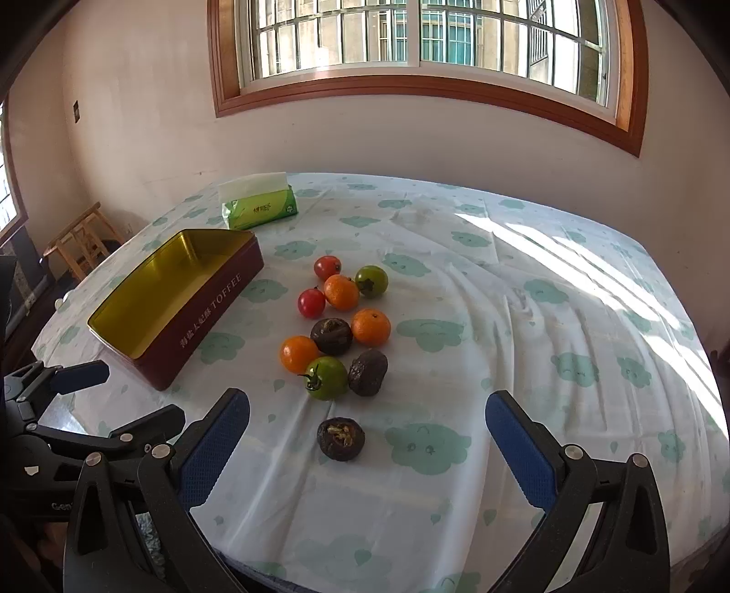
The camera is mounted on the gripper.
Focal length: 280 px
Query: how far and which way, in camera directions (left/right, up/down, forward/back), is the red tomato located at [310, 303] from the green fruit located at [325, 375]?
Result: 2.6 centimeters to the left, 5.8 centimeters up and 7.5 centimeters forward.
Query: Is the green fruit located at [325, 375] narrow enough for the fingers, given they open to 1.8 centimeters? Answer yes or no.
Result: No.
Query: Looking at the gripper camera image, is the red tomato located at [310, 303] wider than 5 centimeters? Answer yes or no.
Result: No.
